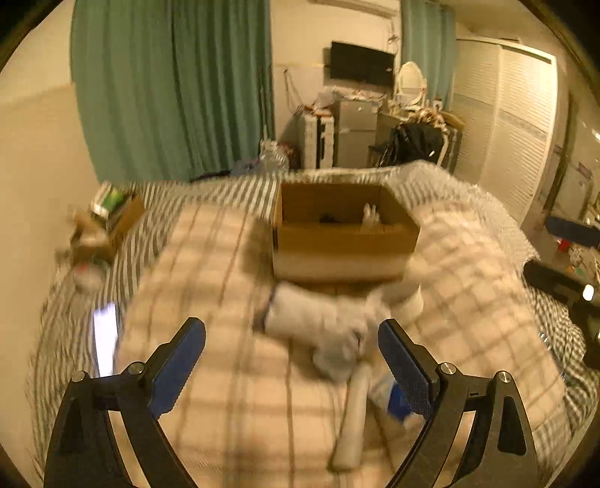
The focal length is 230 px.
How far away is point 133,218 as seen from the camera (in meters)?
0.491

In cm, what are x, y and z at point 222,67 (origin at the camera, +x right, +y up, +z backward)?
(-65.2, 182.1, -158.7)

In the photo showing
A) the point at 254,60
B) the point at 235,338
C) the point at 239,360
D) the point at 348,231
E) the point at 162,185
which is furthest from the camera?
the point at 254,60

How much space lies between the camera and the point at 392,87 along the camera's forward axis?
1813mm

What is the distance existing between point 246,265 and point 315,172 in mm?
606

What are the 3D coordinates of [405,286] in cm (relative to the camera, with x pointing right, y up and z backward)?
(17.4, -4.5, -31.8)

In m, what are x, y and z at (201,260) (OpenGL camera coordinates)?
(-0.136, -0.005, -0.334)

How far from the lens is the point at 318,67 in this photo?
1.690m

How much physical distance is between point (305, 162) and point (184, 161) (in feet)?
3.883

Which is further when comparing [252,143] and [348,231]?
[252,143]

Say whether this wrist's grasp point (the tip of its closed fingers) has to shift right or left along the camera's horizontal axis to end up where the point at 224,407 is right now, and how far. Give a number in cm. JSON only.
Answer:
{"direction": "left", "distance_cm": 5.8}

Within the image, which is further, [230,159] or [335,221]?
[230,159]

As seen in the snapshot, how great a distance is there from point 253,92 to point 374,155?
1.334m

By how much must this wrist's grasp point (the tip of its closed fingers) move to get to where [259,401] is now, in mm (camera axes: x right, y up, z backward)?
(-28, -95, -46)

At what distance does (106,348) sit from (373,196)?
61.4 cm

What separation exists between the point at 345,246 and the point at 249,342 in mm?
176

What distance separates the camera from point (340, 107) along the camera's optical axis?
1687mm

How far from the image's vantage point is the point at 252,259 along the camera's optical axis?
1.193 feet

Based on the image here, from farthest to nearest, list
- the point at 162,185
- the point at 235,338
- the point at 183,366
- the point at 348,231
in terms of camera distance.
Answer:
1. the point at 162,185
2. the point at 348,231
3. the point at 235,338
4. the point at 183,366

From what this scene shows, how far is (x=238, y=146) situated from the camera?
2173 millimetres

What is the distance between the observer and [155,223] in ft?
1.378

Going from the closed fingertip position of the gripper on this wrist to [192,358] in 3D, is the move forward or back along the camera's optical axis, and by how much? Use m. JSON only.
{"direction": "back", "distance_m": 0.040}

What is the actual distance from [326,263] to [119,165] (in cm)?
112.8

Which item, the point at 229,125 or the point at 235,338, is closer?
the point at 235,338

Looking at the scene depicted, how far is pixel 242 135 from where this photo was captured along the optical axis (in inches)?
82.67

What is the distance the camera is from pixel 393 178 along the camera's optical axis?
579mm

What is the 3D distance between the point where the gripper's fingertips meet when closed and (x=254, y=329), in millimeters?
132
